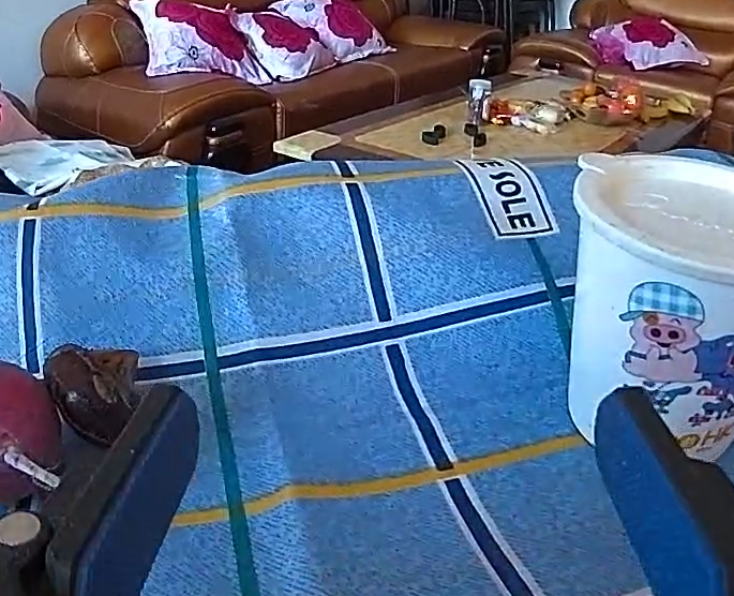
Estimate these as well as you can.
How much distance separates the camera from the point at [368, 175]?
A) 20.5 cm
B) 31.9 cm
C) 13.2 cm
D) 49.8 cm

B) 31.9 cm

What is the distance between the point at [425, 414] and the point at [351, 464], measured point to point?
A) 6.9 cm
B) 4.1 cm

B) 4.1 cm

Depth estimate for the point at [595, 174], please.
A) 108.5 cm
B) 23.0 cm
C) 49.9 cm

B) 23.0 cm

Check which of the point at [624, 66] and the point at [351, 464] is farther from the camera.
A) the point at [351, 464]
B) the point at [624, 66]

B) the point at [624, 66]

